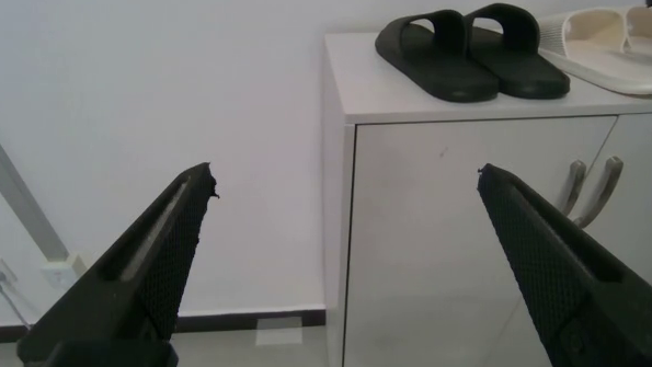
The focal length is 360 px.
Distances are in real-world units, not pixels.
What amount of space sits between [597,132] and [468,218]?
0.456 ft

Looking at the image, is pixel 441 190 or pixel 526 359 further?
pixel 526 359

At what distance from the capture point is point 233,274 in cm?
77.8

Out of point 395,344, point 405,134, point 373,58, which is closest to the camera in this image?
point 405,134

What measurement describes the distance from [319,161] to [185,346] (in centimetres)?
58.9

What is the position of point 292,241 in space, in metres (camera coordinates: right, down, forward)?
(-0.072, 0.120, 0.732)

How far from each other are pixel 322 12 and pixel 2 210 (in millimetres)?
668

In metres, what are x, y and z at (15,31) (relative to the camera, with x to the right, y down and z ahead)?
(-0.427, -0.210, 0.477)

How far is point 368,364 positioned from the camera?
55.7 centimetres

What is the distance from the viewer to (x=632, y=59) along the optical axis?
37.0cm

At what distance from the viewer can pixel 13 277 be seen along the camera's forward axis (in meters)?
0.73

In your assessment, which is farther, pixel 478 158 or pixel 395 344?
pixel 395 344

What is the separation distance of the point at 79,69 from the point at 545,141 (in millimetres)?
605

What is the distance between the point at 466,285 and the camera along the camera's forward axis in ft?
1.47

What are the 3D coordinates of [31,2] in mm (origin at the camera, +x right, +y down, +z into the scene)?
(-391, -240, 460)

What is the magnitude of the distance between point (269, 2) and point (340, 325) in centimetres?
45.0

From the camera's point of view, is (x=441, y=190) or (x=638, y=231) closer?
(x=441, y=190)

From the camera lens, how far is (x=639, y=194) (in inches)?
15.13

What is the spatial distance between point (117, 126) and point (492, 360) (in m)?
0.73

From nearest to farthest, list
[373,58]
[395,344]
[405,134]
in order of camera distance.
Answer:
1. [405,134]
2. [373,58]
3. [395,344]

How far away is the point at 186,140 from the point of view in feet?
1.93

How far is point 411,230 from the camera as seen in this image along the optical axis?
0.38 meters

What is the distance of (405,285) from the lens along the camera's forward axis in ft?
1.43
